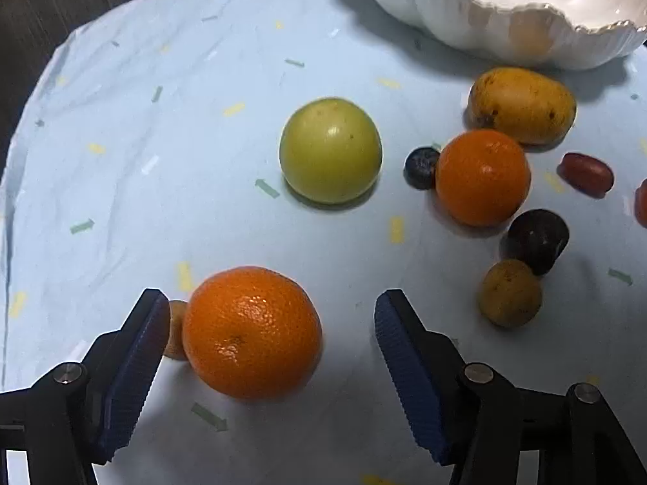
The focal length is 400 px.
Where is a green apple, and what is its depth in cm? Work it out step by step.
Position in the image: (331, 153)
Opposite edges: (330, 97), (330, 204)
Apparent size = 204 − 97 = 107 px
Physical size ≈ 4.8 cm
Distance = focal length × physical size ÷ apparent size = 400 × 4.8 ÷ 107 = 17.9 cm
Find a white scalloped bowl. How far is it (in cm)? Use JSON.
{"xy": [532, 9], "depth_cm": 16.1}
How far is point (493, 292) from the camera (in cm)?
12.9
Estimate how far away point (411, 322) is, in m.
0.095
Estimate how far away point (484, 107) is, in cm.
18.6
